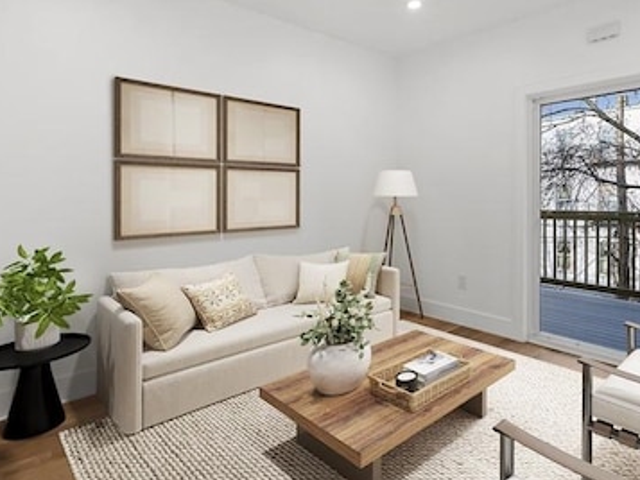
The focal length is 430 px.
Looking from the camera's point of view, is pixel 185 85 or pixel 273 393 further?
pixel 185 85

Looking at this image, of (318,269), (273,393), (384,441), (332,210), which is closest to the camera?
(384,441)

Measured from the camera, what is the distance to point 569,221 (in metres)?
3.78

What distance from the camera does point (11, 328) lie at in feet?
8.41

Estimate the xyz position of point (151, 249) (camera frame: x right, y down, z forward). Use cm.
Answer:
(-119, 5, 307)

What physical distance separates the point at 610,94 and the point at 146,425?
3.96 m

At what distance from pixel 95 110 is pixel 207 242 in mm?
1200

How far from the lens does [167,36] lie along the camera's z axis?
2.99 m

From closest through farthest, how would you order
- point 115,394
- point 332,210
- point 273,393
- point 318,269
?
point 273,393 → point 115,394 → point 318,269 → point 332,210

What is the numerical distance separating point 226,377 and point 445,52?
352 cm

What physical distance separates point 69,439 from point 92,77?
83.1 inches

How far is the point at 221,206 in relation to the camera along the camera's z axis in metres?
3.37

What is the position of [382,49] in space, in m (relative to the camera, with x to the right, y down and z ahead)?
(0.66, -2.01, 4.37)

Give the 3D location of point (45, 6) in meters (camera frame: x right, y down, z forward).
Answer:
(-1.65, -1.41, 2.51)

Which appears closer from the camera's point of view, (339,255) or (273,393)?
(273,393)

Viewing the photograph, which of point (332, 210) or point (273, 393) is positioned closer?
point (273, 393)

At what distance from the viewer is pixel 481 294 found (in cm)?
402

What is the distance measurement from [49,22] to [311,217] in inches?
95.6

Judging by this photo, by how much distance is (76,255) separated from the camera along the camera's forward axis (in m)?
2.75

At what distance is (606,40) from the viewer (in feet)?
10.1

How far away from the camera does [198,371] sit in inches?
101

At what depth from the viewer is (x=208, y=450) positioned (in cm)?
223

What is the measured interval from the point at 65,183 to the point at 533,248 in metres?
3.62
